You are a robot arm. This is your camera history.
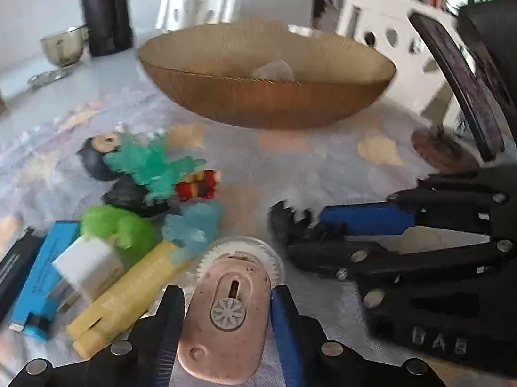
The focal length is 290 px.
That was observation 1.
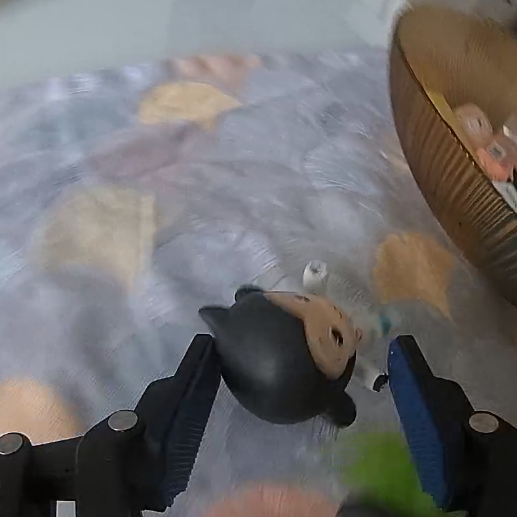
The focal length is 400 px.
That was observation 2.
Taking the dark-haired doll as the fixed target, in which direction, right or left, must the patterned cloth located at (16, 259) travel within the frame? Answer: right
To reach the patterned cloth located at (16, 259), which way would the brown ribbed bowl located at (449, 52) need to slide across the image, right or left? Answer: left
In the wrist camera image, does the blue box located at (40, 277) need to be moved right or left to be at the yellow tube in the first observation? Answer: right
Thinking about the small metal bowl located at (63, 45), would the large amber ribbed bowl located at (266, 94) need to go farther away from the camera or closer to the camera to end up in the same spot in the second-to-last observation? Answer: farther
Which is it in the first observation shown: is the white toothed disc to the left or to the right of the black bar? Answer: right
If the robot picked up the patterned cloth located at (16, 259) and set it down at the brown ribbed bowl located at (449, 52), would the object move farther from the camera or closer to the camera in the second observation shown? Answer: farther
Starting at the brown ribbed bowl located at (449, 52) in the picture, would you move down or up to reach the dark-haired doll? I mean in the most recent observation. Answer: down
